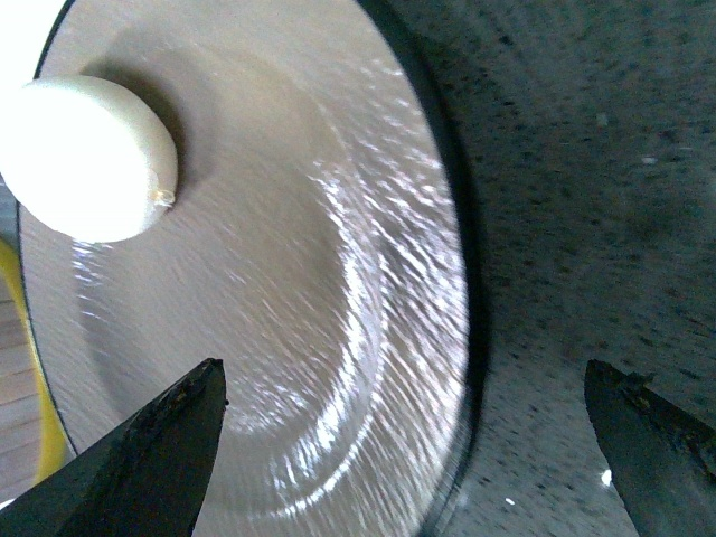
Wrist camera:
1. Checking: how far is the bun seen at [88, 156] from my camera right now? Measure in inches.
5.9 inches
2. Tell me how far into the scene the spot at pixel [492, 74] sits, measured from the camera. Measure in inches.
4.6 inches
3. How far is the spot at pixel [601, 502] from where the picture was taken? Measure in inches.
4.4 inches
4. how far the spot at pixel [145, 194] from the bun seen at [88, 156]
Measure in inches.
0.8 inches
5. Give the depth of the spot at pixel [319, 502] relative to the camera. Measure in inches.
5.4 inches
6. Farther one, the spot at pixel [499, 121] or the spot at pixel [273, 457]?
the spot at pixel [273, 457]
